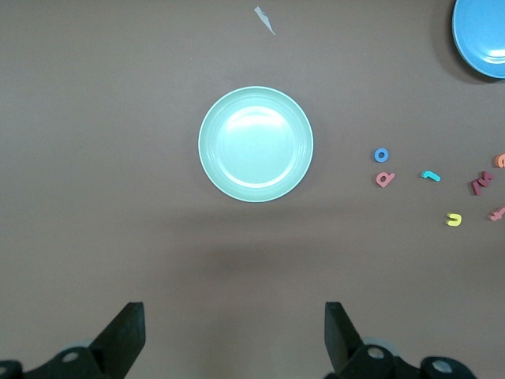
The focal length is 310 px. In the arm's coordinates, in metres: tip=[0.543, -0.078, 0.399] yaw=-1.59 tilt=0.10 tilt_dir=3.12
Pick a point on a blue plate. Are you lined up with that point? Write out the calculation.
Blue plate: at (255, 140)
Where the gripper would land: (249, 187)
Error right in the picture ≈ 0.013 m
Error up in the picture ≈ 0.082 m
Picture right, in the arm's axes = (cos(yaw), sin(yaw)) = (cos(-1.59), sin(-1.59)) = (-0.019, -1.000)
Picture up, in the arm's axes = (-sin(yaw), cos(yaw)) = (1.000, -0.019)
Move = error right × picture right + error up × picture up = 0.013 × (-0.019, -1.000) + 0.082 × (1.000, -0.019) = (0.082, -0.015) m
Goal = tip + move = (0.543, -0.078) + (0.082, -0.015) = (0.625, -0.093) m
Length of the move = √(0.082² + (-0.015)²) = 0.083 m
Lined up (within 0.02 m)? 0.083 ≥ 0.02, so no
